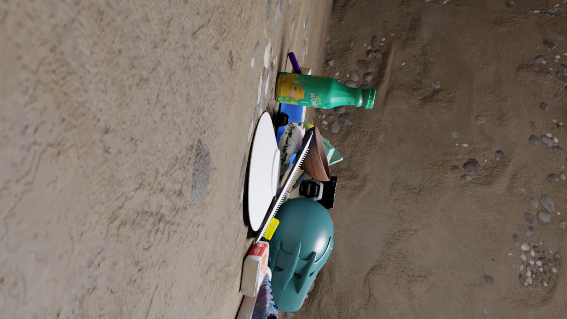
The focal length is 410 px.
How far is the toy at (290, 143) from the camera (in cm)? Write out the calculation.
Opposite edges: (296, 122), (282, 164)
True size ~ 9.6 cm
Size in pixels = sqrt((296 - 282)**2 + (164 - 122)**2) = 44 px
Distance = focal length * true size / size in pixels = 410 * 9.6 / 44 = 89.5 cm
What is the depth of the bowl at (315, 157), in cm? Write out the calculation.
Opposite edges: (313, 126), (322, 181)
True size ~ 14.8 cm
Size in pixels = sqrt((322 - 313)**2 + (181 - 126)**2) = 56 px
Distance = focal length * true size / size in pixels = 410 * 14.8 / 56 = 108.4 cm
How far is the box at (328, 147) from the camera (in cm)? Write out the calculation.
Opposite edges: (306, 122), (334, 164)
True size ~ 16.5 cm
Size in pixels = sqrt((334 - 306)**2 + (164 - 122)**2) = 50 px
Distance = focal length * true size / size in pixels = 410 * 16.5 / 50 = 135.3 cm
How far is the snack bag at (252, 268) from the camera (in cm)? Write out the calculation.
Opposite edges: (259, 240), (251, 297)
True size ~ 11.7 cm
Size in pixels = sqrt((259 - 251)**2 + (297 - 240)**2) = 58 px
Distance = focal length * true size / size in pixels = 410 * 11.7 / 58 = 82.7 cm
